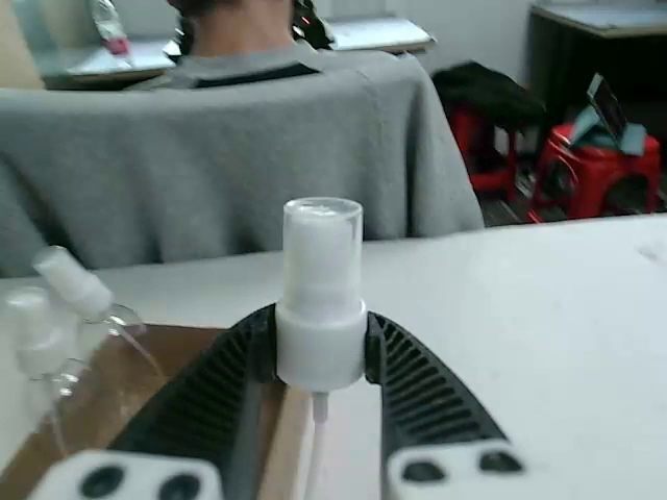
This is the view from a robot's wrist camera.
range to the surface at (120, 157): 17.8 in
spatial distance the surface at (25, 60) to the surface at (79, 271): 45.7 in
estimated depth of the surface at (20, 408): 14.8 in
